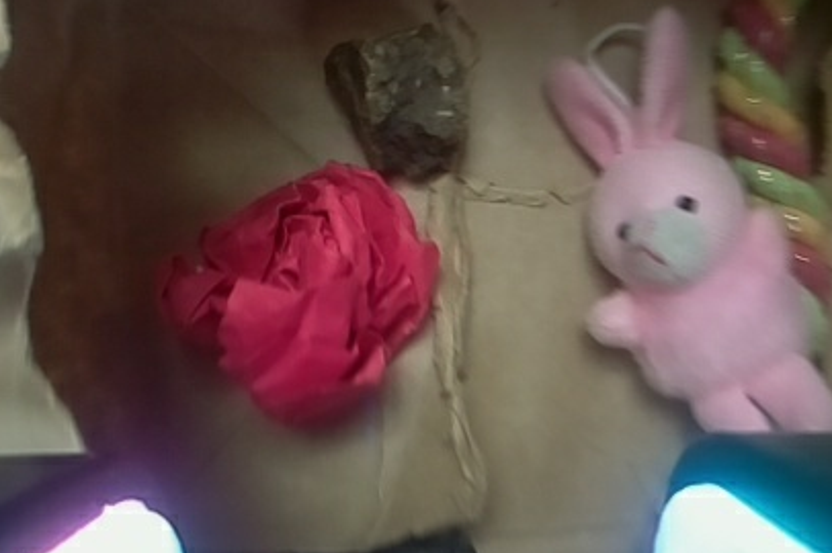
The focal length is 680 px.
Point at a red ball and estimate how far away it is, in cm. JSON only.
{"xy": [302, 287], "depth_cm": 13.2}
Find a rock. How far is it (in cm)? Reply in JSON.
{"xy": [406, 101], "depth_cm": 15.0}
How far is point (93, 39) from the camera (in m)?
0.166
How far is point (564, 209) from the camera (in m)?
0.173
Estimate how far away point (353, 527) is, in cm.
16.1
